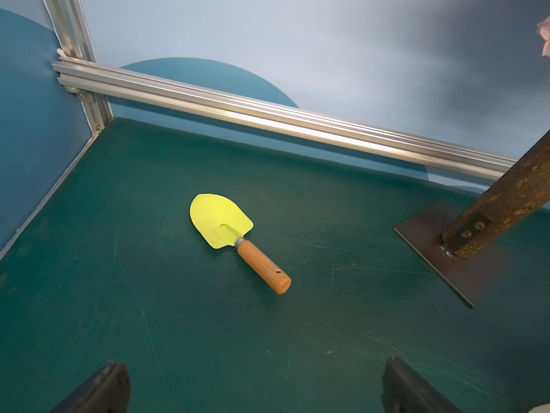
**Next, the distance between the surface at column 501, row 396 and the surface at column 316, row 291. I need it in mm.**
226 mm

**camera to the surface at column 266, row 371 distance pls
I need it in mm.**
266 mm

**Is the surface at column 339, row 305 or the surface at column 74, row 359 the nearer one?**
the surface at column 74, row 359

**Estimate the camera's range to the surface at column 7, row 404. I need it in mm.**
204 mm

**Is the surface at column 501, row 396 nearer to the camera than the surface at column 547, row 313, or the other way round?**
the surface at column 501, row 396

